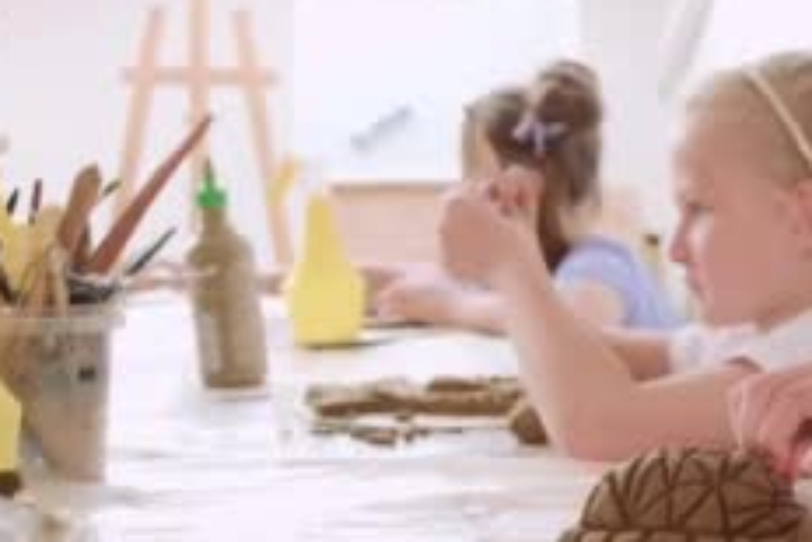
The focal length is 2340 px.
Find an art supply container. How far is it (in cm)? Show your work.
Position in the image: (57, 382)
Edge pixels: (40, 316), (82, 477)
Apparent size = sqrt((82 - 40)^2 + (477 - 316)^2) = 166 px
Actual size ≈ 11.6 cm
Depth = focal length * actual size / apparent size = 2340 * 11.6 / 166 = 163.5 cm
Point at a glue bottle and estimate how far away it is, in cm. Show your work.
Position in the image: (225, 295)
Edge pixels: (208, 162), (236, 386)
Apparent size = sqrt((236 - 208)^2 + (386 - 162)^2) = 226 px
Actual size ≈ 21.2 cm
Depth = focal length * actual size / apparent size = 2340 * 21.2 / 226 = 219.5 cm
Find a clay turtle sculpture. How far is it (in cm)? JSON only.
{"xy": [694, 540], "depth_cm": 121.1}
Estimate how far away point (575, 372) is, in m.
1.770
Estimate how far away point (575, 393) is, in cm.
175.0
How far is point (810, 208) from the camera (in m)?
1.978
